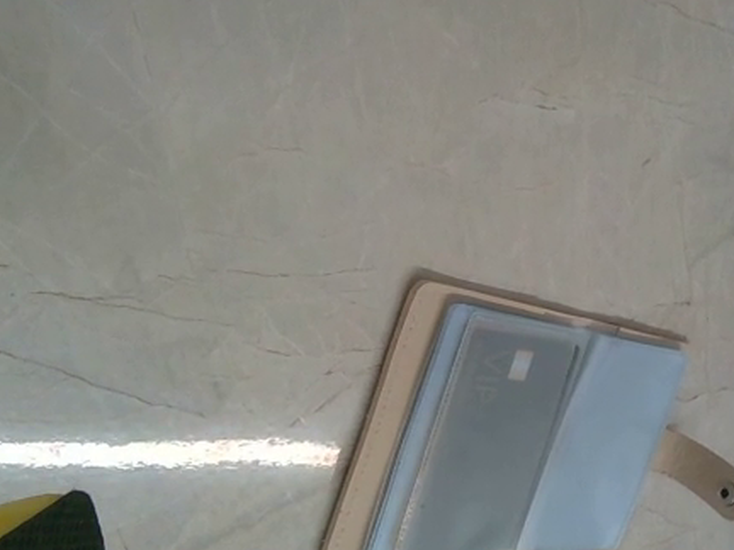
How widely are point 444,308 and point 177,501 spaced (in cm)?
9.7

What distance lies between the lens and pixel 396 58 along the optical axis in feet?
0.61

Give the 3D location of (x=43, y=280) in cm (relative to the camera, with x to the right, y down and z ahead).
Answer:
(-7.5, 0.1, 16.0)

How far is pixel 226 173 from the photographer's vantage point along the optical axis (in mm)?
173

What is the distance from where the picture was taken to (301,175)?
18.2 centimetres

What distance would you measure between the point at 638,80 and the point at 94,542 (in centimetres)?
21.9

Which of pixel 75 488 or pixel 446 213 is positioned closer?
pixel 75 488

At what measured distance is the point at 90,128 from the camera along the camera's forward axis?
0.16m

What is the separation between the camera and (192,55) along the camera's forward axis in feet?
0.53

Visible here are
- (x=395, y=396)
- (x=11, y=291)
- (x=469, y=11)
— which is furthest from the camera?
(x=395, y=396)

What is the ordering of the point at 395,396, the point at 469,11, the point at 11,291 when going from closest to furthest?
the point at 11,291, the point at 469,11, the point at 395,396

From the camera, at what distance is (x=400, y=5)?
0.18 m

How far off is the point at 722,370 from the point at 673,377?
51mm

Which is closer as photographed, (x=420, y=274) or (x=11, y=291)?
(x=11, y=291)

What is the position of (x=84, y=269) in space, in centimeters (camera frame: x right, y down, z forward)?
(-6.7, -0.1, 16.3)

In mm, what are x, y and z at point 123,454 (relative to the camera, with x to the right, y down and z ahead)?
(-64, 47, 181)

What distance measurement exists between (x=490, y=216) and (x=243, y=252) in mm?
83

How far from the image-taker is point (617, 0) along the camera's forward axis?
0.22m

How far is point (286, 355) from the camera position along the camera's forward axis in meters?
0.20

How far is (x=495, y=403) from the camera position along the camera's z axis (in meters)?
0.23

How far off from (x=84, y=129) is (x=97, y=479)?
0.09 m

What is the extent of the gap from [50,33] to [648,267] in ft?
0.72

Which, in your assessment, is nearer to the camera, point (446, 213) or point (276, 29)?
point (276, 29)
